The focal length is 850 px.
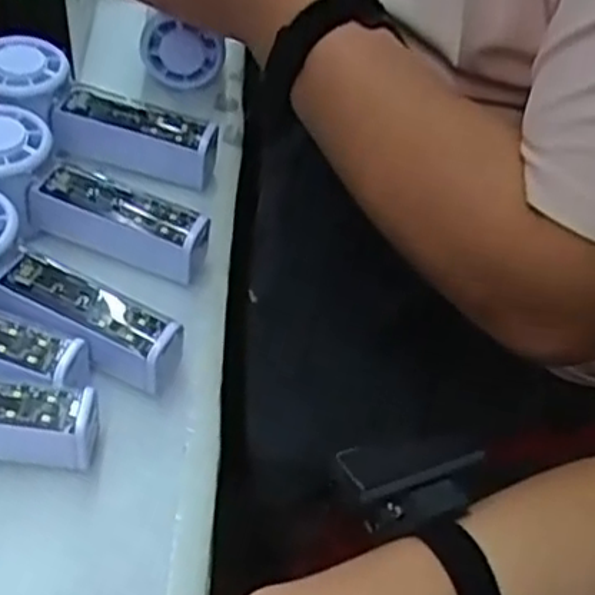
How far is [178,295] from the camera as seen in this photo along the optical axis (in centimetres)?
49.7

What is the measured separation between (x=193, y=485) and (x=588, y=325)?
21.0 cm

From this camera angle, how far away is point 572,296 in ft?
1.374

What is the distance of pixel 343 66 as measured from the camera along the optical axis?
17.98 inches

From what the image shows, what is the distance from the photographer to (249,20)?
0.533m

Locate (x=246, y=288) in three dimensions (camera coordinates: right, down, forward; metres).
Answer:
(-0.038, -0.006, 0.635)

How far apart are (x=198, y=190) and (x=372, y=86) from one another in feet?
0.482

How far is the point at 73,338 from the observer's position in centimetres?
42.0

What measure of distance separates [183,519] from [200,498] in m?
0.014

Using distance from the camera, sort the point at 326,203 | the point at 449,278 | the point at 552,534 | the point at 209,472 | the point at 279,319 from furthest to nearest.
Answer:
the point at 326,203 → the point at 279,319 → the point at 449,278 → the point at 209,472 → the point at 552,534

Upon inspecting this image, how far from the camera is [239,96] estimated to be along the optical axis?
0.640 metres

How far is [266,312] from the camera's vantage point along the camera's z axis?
0.628m

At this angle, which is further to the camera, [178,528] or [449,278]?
[449,278]

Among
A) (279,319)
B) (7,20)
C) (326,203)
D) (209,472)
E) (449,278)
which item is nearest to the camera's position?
(209,472)

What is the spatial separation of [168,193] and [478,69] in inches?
7.99

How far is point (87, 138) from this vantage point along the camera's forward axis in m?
0.544

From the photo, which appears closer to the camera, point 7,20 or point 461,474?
point 461,474

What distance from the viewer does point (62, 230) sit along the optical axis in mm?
497

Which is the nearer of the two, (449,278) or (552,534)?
(552,534)

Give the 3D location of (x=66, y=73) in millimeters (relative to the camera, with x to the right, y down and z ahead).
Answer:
(-145, -140, 543)

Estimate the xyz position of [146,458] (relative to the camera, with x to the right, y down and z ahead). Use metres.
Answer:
(-0.074, 0.079, 0.411)

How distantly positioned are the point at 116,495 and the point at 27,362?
78 mm

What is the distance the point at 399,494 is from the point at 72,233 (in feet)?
0.821
